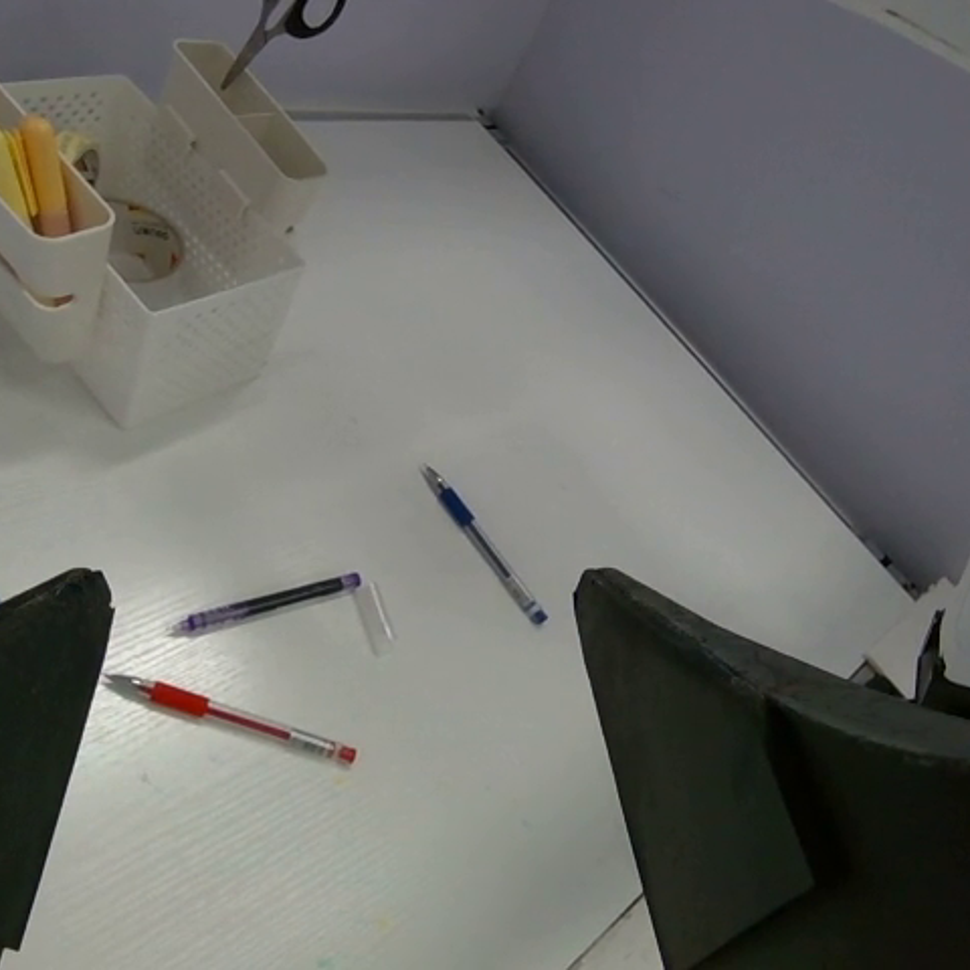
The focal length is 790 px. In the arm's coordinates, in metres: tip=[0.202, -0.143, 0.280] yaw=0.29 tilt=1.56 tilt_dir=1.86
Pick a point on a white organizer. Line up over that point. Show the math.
White organizer: at (160, 344)
Where the gripper would land: (135, 888)
Gap right in the image ≈ -0.043 m, after correcting for the viewing angle (in raw pixels, the point is right of the landing spot)
Gap up in the image ≈ 0.258 m
Image right, in the arm's axes = (cos(yaw), sin(yaw)) = (cos(0.29), sin(0.29)) = (0.958, 0.286)
Image up, in the arm's axes = (-sin(yaw), cos(yaw)) = (-0.286, 0.958)
Move = gap right × image right + gap up × image up = -0.043 × (0.958, 0.286) + 0.258 × (-0.286, 0.958) = (-0.115, 0.235) m
Goal = tip + move = (0.202, -0.143) + (-0.115, 0.235) = (0.087, 0.092) m
Distance to move = √((-0.115)² + 0.235²) = 0.262 m
Already lined up (within 0.02 m)? 0.262 ≥ 0.02, so no
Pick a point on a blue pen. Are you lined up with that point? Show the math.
Blue pen: at (457, 510)
Where the gripper would land: (135, 888)
Gap right in the image ≈ 0.177 m
Gap up in the image ≈ 0.256 m
Image right, in the arm's axes = (cos(yaw), sin(yaw)) = (cos(0.29), sin(0.29)) = (0.958, 0.286)
Image up, in the arm's axes = (-sin(yaw), cos(yaw)) = (-0.286, 0.958)
Move = gap right × image right + gap up × image up = 0.177 × (0.958, 0.286) + 0.256 × (-0.286, 0.958) = (0.096, 0.296) m
Goal = tip + move = (0.202, -0.143) + (0.096, 0.296) = (0.298, 0.153) m
Distance to move = √(0.096² + 0.296²) = 0.311 m
Lined up (within 0.02 m)? 0.311 ≥ 0.02, so no
